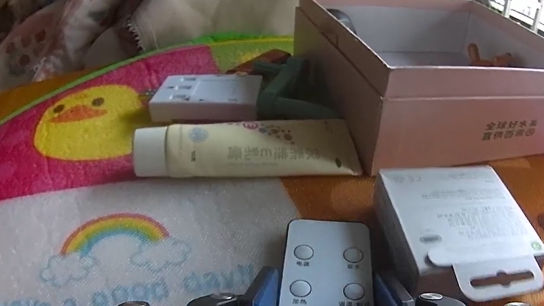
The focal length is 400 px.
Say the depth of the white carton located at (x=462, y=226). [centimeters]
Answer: Looks like 17.1 cm.
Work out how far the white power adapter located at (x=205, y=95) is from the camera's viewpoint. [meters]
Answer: Approximately 0.266 m.
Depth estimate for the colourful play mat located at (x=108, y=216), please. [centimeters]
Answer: I'd say 19.0 cm.
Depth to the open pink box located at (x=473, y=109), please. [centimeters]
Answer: The open pink box located at (x=473, y=109) sits about 22.5 cm away.
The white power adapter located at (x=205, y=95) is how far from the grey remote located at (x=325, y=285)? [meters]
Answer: 0.181 m or so.
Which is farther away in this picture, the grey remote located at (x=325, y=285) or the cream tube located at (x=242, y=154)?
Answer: The cream tube is deeper.
